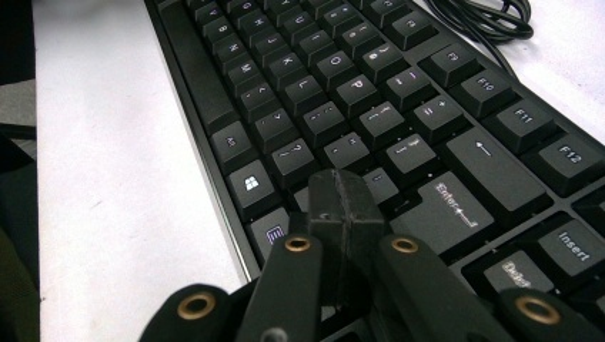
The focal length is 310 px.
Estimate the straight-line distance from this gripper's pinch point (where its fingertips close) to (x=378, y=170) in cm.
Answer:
2.1

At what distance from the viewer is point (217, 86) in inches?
6.09

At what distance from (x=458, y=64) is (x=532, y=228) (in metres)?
0.069

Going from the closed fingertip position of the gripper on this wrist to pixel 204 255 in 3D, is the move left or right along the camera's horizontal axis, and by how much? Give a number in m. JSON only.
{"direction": "left", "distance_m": 0.051}

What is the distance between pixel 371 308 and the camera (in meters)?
0.076

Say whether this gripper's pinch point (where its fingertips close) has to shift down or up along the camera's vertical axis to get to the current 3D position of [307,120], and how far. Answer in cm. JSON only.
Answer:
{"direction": "up", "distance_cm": 2.8}

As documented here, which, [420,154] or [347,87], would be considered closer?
[420,154]

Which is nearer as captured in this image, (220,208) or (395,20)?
(220,208)

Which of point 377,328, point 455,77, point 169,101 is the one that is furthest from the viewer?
point 169,101

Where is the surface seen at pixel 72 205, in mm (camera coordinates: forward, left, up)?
(159, 119, -18)

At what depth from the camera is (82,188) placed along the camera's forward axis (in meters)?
0.164

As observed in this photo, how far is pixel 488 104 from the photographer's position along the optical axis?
0.117 metres

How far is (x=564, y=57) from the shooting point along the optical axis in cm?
14.6

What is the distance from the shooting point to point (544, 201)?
9.9 centimetres

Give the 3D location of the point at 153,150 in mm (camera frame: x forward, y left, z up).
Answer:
(167, 80, 11)

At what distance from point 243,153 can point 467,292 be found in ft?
0.324

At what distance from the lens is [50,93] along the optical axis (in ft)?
0.684

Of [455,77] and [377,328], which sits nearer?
[377,328]

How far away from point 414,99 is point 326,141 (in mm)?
40

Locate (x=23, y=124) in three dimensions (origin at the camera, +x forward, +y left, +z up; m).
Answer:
(1.213, 1.097, 0.183)

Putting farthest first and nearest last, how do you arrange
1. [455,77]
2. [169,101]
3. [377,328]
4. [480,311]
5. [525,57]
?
[169,101] > [525,57] > [455,77] > [377,328] > [480,311]

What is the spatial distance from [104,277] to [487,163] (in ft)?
0.534

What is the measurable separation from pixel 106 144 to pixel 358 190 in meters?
0.159

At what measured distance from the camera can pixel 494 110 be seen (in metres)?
0.118

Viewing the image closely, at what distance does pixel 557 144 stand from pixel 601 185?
0.057 feet

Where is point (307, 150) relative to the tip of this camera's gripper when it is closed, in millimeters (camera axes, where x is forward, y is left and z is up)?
(13, 7, 15)

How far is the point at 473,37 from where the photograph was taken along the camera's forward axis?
6.24 inches
